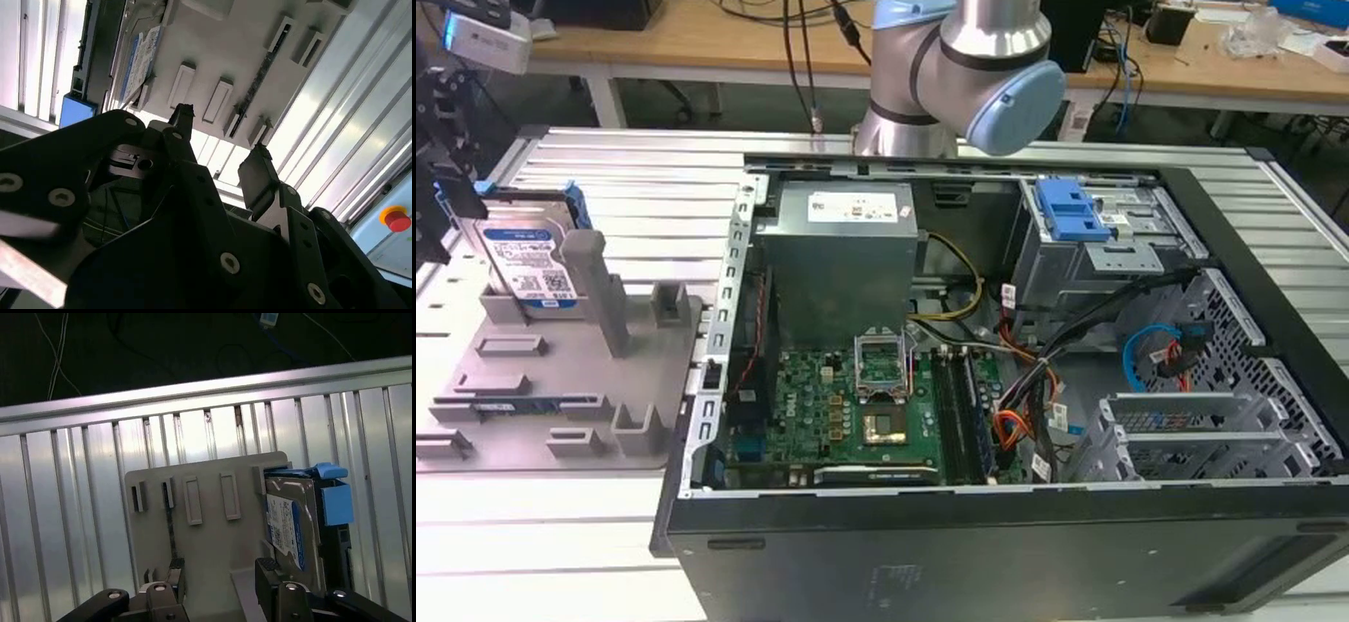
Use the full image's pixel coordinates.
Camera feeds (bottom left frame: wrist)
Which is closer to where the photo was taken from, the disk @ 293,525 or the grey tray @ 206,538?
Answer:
disk
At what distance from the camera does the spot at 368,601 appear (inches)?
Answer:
4.1
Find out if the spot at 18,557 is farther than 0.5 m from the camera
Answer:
nope
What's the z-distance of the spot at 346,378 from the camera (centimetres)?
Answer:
34.0
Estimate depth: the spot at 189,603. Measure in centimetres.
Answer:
32.2
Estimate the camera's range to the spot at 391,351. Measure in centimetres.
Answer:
119.8
